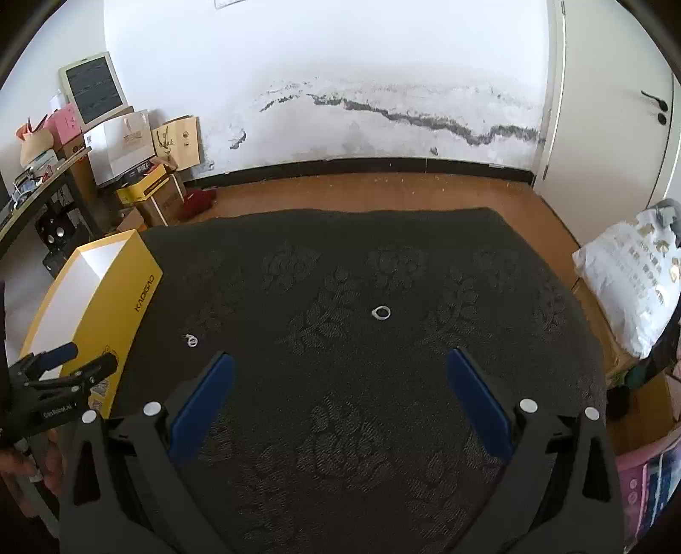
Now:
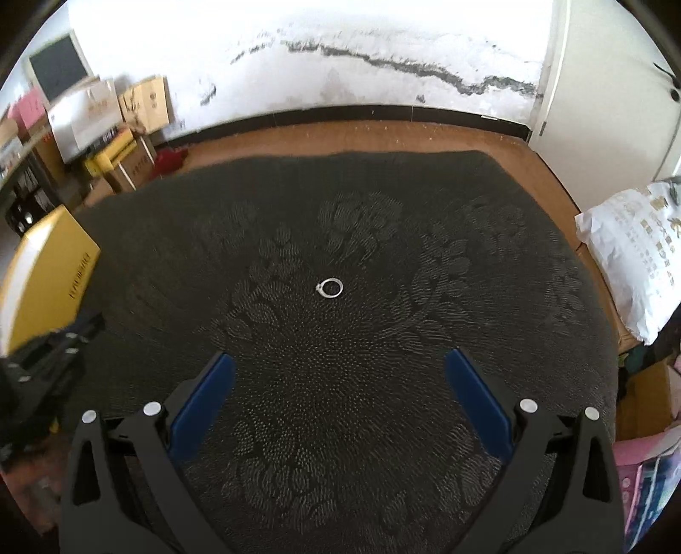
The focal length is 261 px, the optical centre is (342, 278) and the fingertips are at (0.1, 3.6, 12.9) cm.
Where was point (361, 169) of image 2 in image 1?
[397, 226]
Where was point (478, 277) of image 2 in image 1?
[484, 303]
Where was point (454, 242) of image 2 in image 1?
[466, 280]
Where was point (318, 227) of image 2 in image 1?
[368, 269]
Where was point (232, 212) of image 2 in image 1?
[296, 255]
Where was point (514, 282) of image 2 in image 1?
[511, 307]
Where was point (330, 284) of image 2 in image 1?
[381, 310]
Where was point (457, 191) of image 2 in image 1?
[468, 241]
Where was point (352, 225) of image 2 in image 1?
[393, 268]
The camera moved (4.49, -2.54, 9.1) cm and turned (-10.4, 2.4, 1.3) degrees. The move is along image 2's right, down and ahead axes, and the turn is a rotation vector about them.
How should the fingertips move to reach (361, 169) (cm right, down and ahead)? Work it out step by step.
Same point in image 1: (397, 226)
Lens distortion: too large to triangulate
Estimated depth ~ 31.6 cm
Right of the camera ~ 2.5 cm
Down from the camera ~ -14.1 cm
From the fingertips = (right, down, depth) - fingertips = (2.5, -14.1, 31.6) - (0.1, 3.6, 12.9) = (2.4, -17.7, 18.7) cm
Between the fingers? no
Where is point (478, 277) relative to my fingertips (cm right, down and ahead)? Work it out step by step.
Same point in image 1: (484, 303)
Lens distortion: too large to triangulate
Estimated depth ~ 22.2 cm
Right of the camera ~ 12.9 cm
Down from the camera ~ -0.1 cm
From the fingertips = (right, down, depth) - fingertips = (12.9, -0.1, 22.2) - (0.1, 3.6, 12.9) = (12.8, -3.7, 9.3) cm
Between the fingers? no
